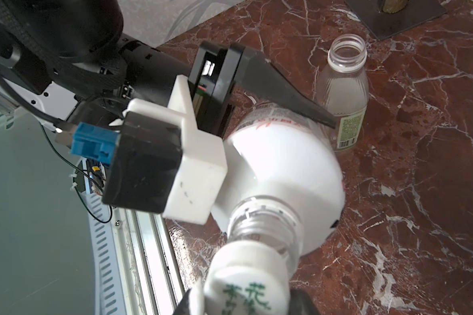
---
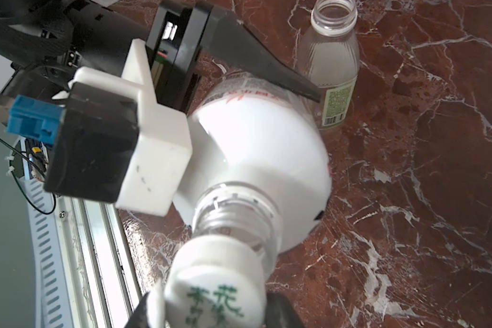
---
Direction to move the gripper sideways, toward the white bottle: right.
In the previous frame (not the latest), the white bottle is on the right.
